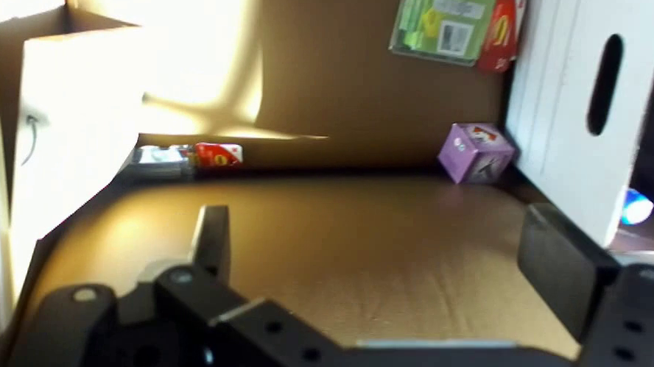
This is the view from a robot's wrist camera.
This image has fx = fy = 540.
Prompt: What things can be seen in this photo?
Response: Black gripper, purple box, green pack, red packages, white panels, blue and white item

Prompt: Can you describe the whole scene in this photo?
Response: A black gripper is held over a mostly empty brown surface with brown walls behind it and white panels at the sides. A few small packages sit around the edges, including a purple cube-shaped box, a green pack and a red item on the left. Bright light falls on the upper left.

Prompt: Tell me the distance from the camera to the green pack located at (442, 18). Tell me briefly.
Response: 26.6 inches from the camera.

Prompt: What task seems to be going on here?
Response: A gripper with open jaws seems to be getting ready to pick up or place one of the small packages.

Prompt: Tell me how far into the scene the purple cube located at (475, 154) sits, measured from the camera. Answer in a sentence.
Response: It's about 28.5 inches away.

